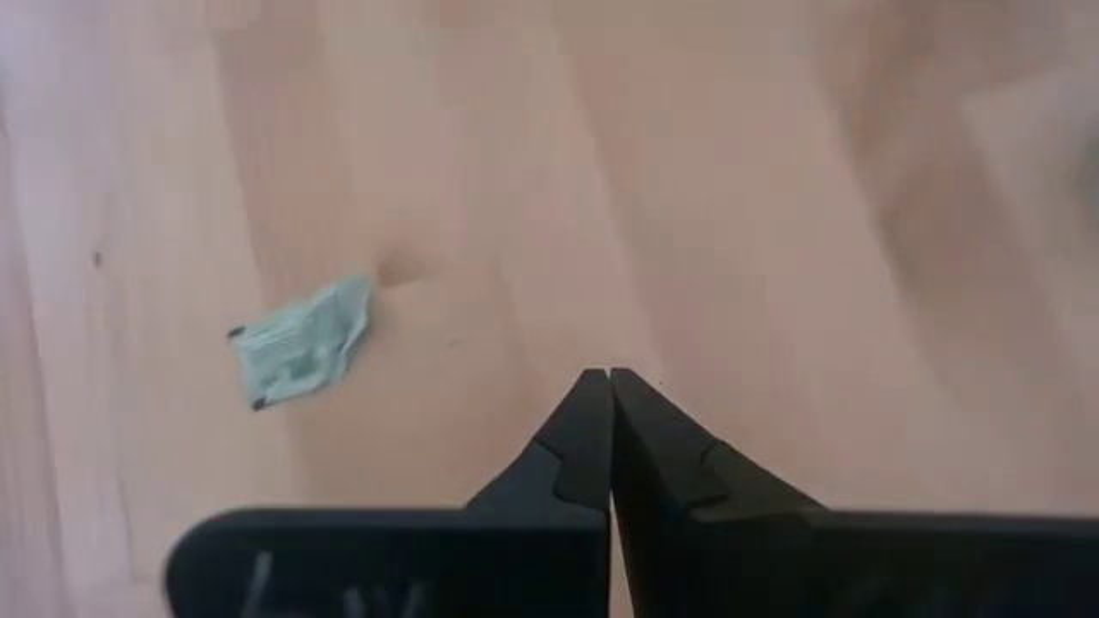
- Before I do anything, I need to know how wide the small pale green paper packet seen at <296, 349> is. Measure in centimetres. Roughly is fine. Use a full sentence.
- Edge to edge, the small pale green paper packet seen at <296, 349> spans 4 cm.
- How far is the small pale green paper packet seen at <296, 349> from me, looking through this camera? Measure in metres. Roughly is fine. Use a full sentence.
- The distance between the lens and the small pale green paper packet seen at <296, 349> is 0.22 m.
